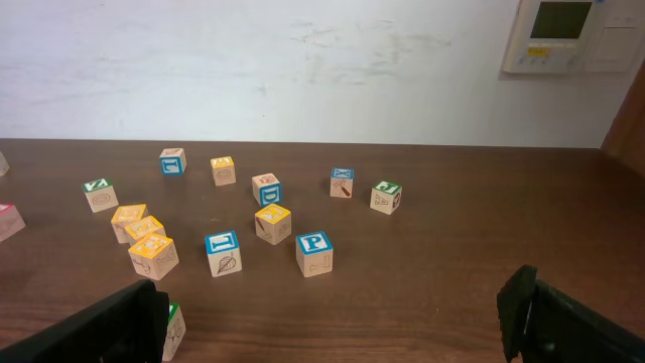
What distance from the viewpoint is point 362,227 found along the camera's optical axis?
1.324 feet

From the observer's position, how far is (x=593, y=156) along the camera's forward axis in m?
0.608

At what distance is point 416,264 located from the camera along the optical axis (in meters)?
0.349

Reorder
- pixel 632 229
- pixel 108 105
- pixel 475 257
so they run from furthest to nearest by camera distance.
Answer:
pixel 108 105 > pixel 632 229 > pixel 475 257

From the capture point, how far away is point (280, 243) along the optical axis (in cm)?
37.6

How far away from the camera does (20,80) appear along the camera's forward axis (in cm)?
56.6

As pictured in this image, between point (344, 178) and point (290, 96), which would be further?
point (290, 96)

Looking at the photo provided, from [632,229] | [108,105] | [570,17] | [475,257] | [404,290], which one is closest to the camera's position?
[404,290]

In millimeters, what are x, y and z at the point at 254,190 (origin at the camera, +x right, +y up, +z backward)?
(-88, -13, -444)

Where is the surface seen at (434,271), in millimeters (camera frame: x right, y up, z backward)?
(120, -95, -341)

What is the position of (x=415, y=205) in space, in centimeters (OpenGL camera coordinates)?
(13.2, -3.4, -45.0)

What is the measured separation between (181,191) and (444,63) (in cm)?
47.8

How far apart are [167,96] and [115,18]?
0.453ft

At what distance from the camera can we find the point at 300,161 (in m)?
0.559

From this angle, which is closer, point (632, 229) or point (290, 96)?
point (632, 229)

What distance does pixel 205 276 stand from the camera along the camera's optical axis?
0.328m

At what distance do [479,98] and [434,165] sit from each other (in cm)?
16.0

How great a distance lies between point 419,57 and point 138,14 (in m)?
0.466

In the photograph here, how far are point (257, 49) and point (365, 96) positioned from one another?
0.203 meters

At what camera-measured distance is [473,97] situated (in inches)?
23.33

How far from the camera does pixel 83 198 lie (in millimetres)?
447

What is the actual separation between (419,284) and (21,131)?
751mm
